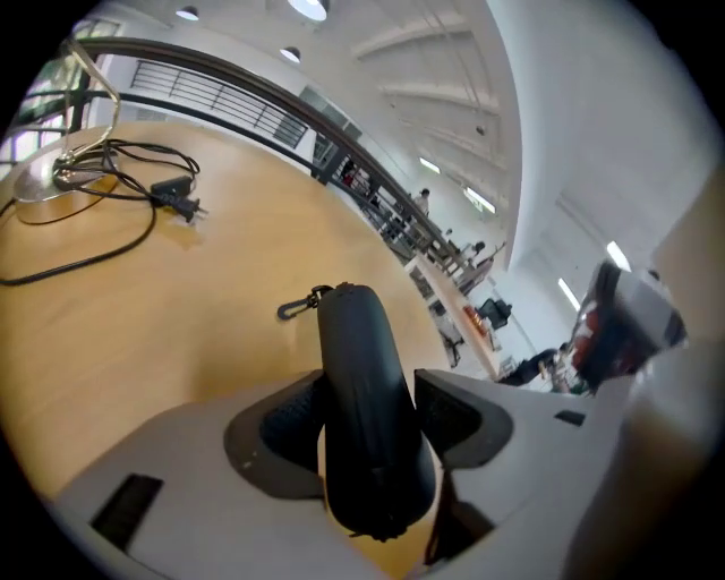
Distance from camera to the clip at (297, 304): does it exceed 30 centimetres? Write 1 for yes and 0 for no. 0
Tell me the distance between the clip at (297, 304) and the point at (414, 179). 676.6 centimetres
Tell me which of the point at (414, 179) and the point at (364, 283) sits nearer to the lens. the point at (364, 283)
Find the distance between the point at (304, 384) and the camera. 8.8 centimetres
